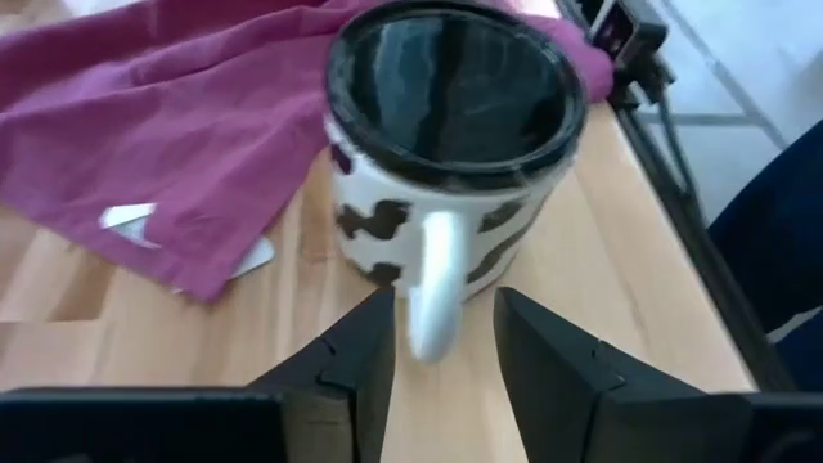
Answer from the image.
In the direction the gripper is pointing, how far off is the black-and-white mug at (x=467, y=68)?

Approximately 3.4 in.

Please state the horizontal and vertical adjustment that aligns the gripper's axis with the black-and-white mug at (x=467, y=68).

It's 0.5 in to the right and 2.4 in up in the gripper's frame.

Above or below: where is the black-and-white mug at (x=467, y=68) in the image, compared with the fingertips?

In the image, the black-and-white mug at (x=467, y=68) is above the fingertips.

